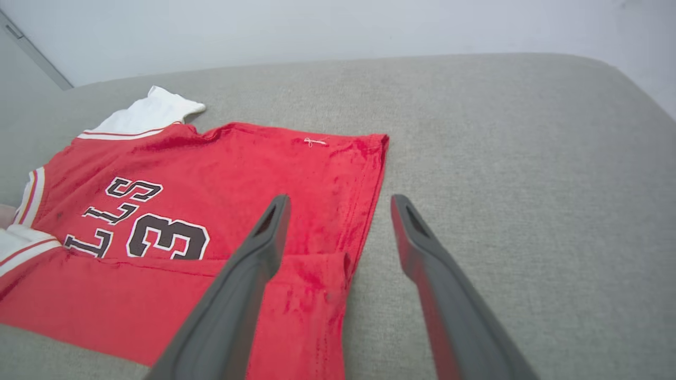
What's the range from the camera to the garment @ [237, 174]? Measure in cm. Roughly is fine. 27 cm.
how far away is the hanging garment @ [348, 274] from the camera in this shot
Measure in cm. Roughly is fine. This photo doesn't show any hanging garment.
